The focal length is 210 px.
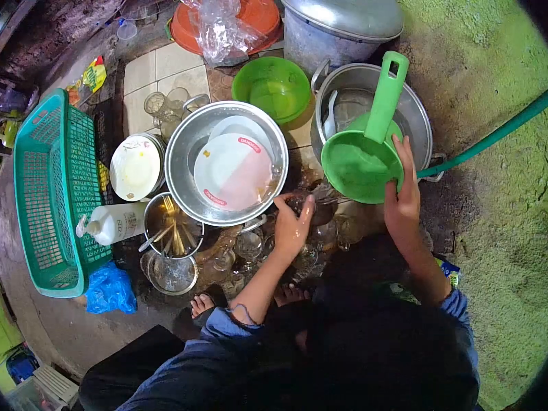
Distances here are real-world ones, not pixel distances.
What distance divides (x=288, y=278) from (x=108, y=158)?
705 mm

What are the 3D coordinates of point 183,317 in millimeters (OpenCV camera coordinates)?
(-291, 373, 577)

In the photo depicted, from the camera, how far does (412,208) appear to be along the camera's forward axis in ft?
0.863

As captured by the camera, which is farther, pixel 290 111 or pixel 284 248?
pixel 290 111

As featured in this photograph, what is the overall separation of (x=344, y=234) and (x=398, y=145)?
1.237 ft

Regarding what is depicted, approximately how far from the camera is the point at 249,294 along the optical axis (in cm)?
36.2

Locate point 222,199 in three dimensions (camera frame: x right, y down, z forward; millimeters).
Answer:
(-130, -14, 520)

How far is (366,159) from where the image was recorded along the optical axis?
391mm

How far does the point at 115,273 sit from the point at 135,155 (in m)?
0.391

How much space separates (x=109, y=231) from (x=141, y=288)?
321 millimetres

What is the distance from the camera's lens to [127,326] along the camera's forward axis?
55.0 cm

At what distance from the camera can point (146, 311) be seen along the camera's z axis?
558 millimetres

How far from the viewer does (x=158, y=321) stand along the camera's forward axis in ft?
1.817

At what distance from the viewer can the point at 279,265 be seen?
1.280 ft

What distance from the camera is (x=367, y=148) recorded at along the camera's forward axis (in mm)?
394

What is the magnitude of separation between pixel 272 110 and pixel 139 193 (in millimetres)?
492

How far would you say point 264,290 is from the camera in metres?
0.368

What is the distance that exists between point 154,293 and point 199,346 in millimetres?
463

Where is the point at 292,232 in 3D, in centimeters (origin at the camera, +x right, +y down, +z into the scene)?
(3.7, 5.4, 41.9)
